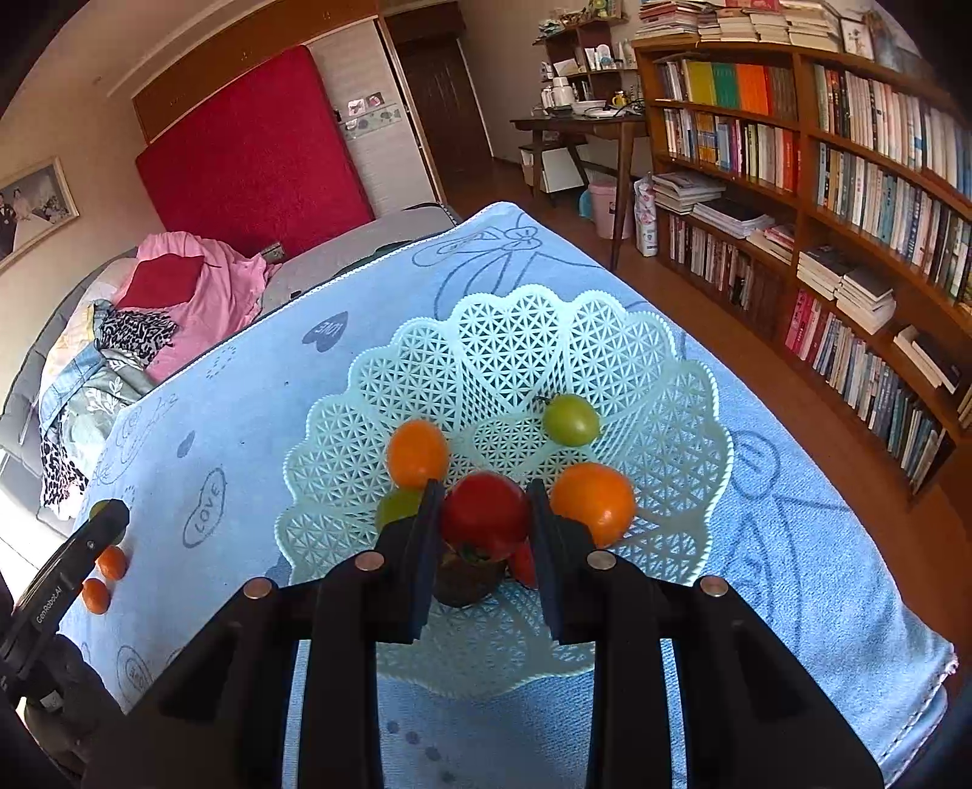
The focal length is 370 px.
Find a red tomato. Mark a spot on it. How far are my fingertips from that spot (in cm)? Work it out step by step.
Where the fingertips would meet: at (484, 501), depth: about 12.9 cm
Red tomato: at (484, 521), depth: about 10.4 cm
Forward = object depth - fingertip depth = 10.4 - 12.9 = -2.5 cm
Right of the fingertips: about 0.0 cm
Down from the fingertips: about -0.1 cm
Total distance = sqrt(forward^2 + right^2 + down^2) = sqrt((-2.5)^2 + 0.0^2 + (-0.1)^2) = 2.5 cm
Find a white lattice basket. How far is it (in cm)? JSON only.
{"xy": [474, 371], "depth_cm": 24.4}
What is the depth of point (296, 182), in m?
2.275
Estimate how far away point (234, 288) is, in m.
1.530
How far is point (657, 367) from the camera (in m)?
0.172
